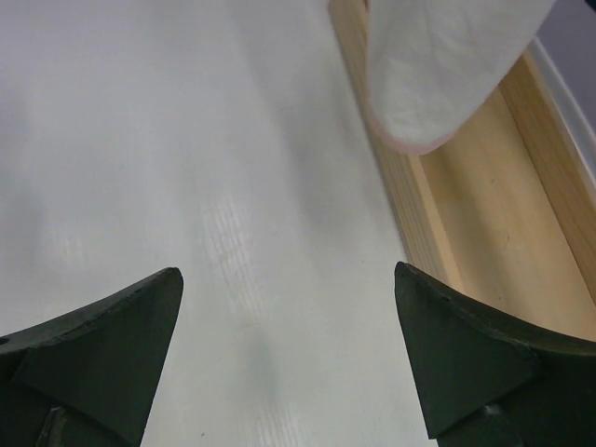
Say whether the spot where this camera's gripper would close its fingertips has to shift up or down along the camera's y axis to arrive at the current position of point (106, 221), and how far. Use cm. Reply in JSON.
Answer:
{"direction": "up", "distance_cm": 2.4}

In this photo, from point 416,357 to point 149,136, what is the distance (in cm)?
33.9

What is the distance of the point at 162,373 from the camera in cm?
30.2

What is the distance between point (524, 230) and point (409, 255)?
168mm

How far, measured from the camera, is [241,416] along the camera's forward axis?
306 millimetres

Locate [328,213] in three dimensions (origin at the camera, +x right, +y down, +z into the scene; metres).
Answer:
(0.030, -0.013, 0.388)

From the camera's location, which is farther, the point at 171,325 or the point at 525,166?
the point at 525,166

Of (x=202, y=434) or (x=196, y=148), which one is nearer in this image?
(x=202, y=434)

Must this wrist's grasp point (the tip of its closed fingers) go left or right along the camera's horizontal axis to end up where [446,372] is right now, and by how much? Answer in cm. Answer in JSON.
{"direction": "right", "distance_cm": 4.4}

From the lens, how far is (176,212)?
1.146 feet

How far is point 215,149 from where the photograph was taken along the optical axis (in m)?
0.381

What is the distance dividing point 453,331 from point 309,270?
272mm

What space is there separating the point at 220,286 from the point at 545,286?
36.8 centimetres

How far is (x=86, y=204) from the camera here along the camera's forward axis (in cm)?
33.2

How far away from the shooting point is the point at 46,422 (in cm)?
7.0

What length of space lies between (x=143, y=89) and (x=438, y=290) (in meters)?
0.379

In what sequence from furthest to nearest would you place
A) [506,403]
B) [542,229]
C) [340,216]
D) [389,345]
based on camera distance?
[542,229] > [340,216] > [389,345] > [506,403]

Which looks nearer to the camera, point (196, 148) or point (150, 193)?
point (150, 193)

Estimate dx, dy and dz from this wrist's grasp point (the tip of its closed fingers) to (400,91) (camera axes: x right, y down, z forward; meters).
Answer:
(0.068, -0.103, 0.080)

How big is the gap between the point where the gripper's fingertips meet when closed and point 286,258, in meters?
0.212

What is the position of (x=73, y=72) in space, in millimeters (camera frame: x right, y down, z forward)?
(-231, -157, 371)

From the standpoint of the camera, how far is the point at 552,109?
1.486ft

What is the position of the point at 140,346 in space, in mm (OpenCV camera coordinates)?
(-48, 36, 110)

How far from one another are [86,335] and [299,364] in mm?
272

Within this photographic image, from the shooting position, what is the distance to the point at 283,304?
13.59 inches

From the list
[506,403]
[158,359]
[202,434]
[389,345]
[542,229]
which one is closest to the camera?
[506,403]

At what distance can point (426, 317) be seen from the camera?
0.368 ft
